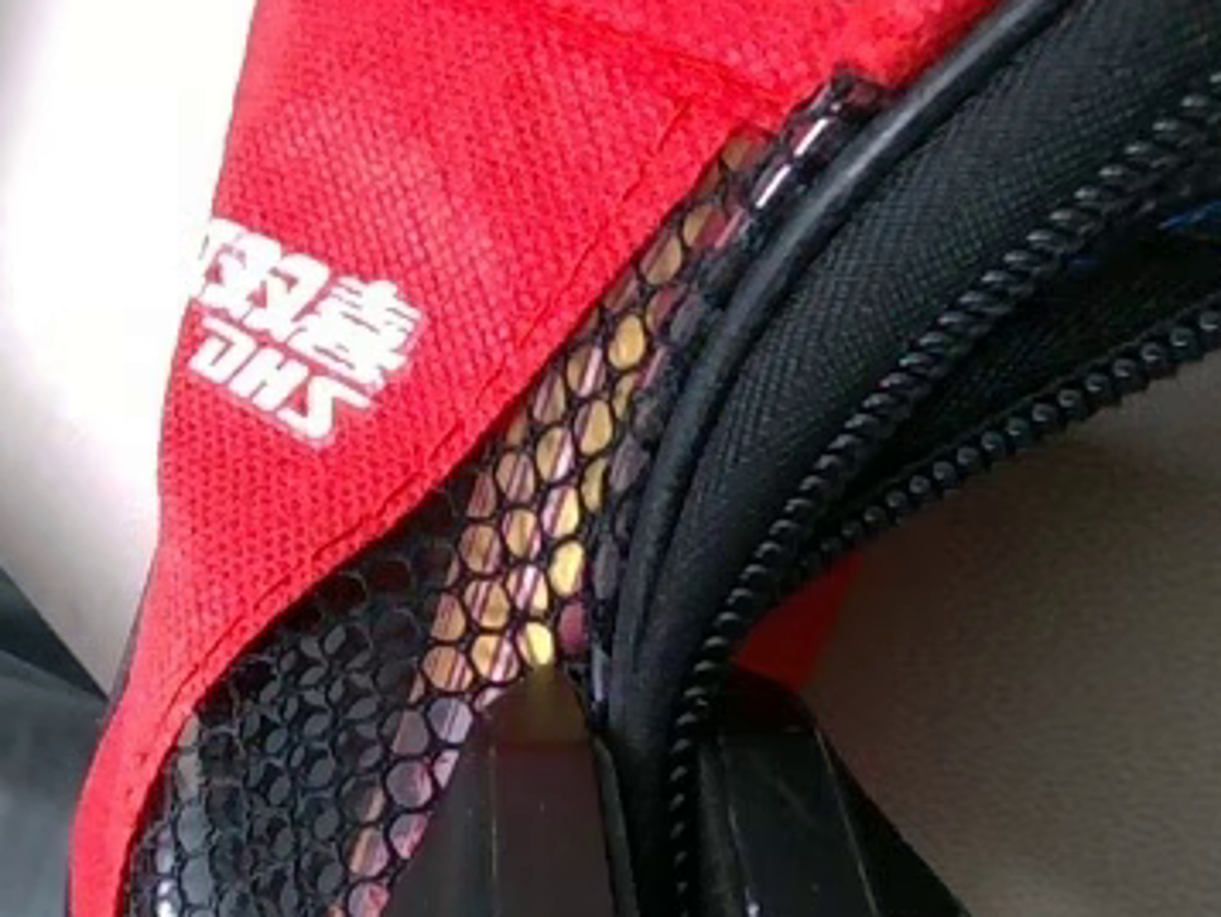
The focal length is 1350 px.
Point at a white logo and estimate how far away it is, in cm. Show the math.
Pixel: (306, 343)
Edges: (261, 412), (319, 262)
Span in pixels = √((319 - 261)² + (412 - 262)²) = 161 px
Real span ≈ 1.5 cm
Depth = focal length · real span / span in pixels = 1350 · 1.5 / 161 = 12.6 cm
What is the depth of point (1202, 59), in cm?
6.4
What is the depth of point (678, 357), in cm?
8.4
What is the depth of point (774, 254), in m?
0.075
